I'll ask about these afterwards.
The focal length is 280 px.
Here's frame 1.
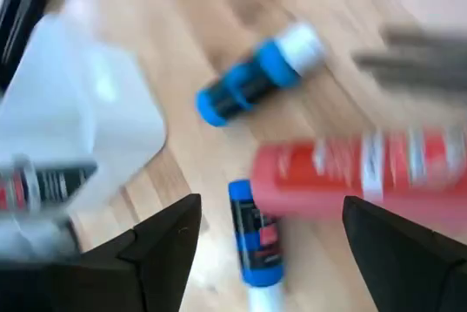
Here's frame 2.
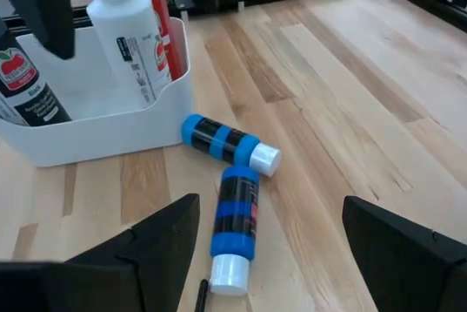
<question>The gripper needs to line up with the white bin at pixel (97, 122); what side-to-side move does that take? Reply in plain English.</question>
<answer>Just about 14.7 cm left.</answer>
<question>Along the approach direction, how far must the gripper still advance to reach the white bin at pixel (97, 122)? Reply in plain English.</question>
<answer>That'd be 15.8 cm.</answer>
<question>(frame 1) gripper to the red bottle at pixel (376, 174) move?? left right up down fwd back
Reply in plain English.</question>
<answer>5.2 cm right, 0.1 cm up and 2.9 cm forward to get there.</answer>
